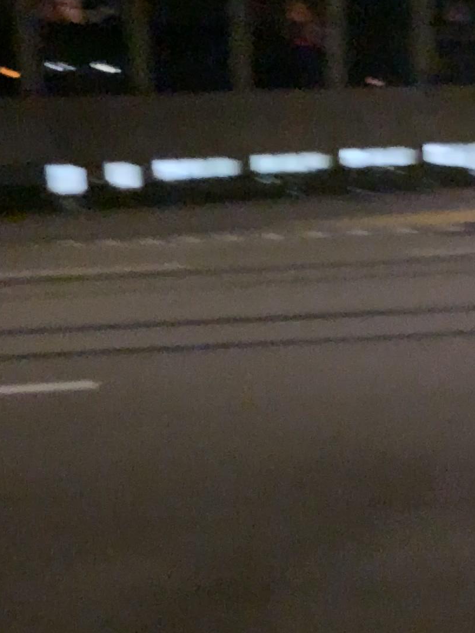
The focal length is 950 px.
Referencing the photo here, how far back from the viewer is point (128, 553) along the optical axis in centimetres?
390

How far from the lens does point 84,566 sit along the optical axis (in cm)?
381

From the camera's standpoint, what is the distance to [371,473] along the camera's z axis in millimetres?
4505

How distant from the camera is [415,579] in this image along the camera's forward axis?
351cm

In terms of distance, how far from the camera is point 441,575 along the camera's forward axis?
3530 millimetres

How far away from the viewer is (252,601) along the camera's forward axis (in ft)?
11.3

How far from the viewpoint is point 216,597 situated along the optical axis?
3.49m

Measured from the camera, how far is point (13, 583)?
12.1ft
